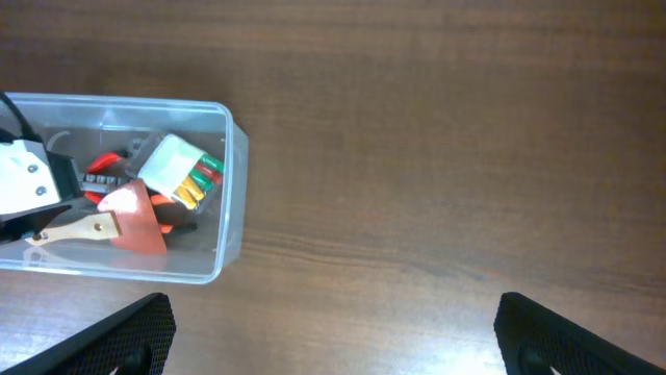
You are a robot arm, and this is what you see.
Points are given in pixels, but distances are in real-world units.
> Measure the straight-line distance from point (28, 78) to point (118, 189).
239 millimeters
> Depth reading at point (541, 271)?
411 millimeters
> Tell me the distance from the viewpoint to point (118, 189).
409 millimeters
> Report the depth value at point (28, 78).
474 millimeters
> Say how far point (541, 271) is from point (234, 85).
458 millimeters
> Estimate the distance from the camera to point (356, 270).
426 millimeters
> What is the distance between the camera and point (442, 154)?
429 millimeters
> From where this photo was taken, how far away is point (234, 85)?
454 millimeters
